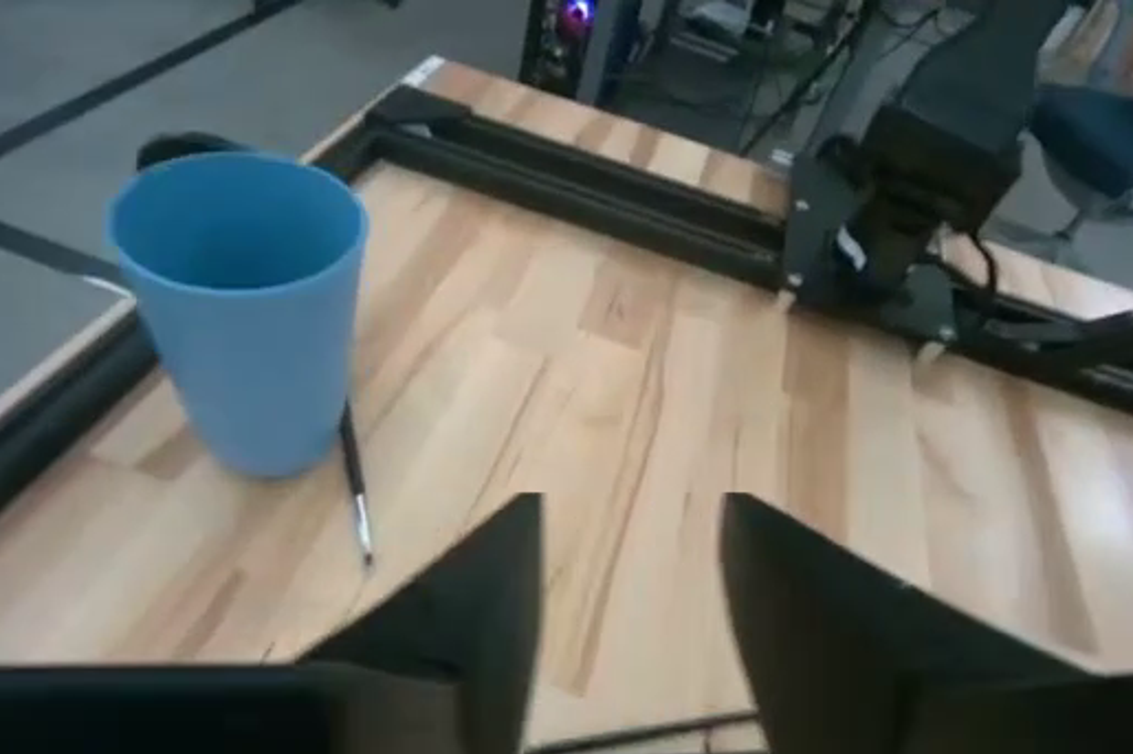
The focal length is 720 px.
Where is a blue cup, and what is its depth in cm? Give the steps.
Location: (236, 223)
Opposite edges: (209, 449), (247, 153)
Span in pixels = sqrt((247 - 209)^2 + (449 - 153)^2) = 298 px
Physical span: about 12.4 cm
Depth = focal length * physical span / span in pixels = 720 * 12.4 / 298 = 30.0 cm
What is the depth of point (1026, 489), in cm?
42.2
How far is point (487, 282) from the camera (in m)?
0.448
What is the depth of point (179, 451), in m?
0.322
